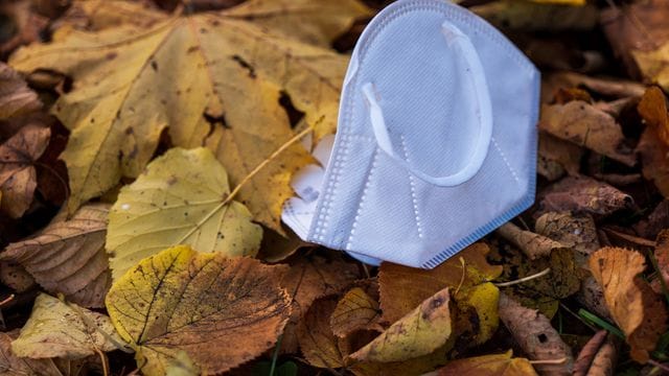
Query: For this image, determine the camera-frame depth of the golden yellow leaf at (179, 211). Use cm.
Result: Around 56.5 cm.
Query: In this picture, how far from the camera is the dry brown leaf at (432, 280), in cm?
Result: Around 52.9 cm.
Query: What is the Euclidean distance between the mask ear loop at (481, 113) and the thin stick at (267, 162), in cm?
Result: About 12.0 cm apart.
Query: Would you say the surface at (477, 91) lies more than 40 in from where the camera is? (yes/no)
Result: No
